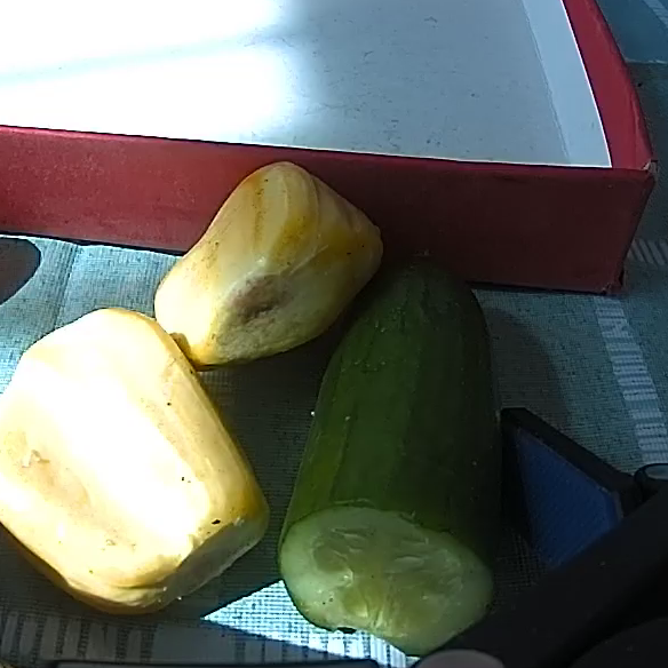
Prompt: Depth reading at the peeled yellow jackfruit pod at (117, 487)? [millimetres]
Response: About 128 mm from the camera.

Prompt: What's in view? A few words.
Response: Two yellow pieces, cut cucumber, box, cloth, gripper

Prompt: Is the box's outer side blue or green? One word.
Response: Red

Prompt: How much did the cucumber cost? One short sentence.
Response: I can't tell its price from a photo.

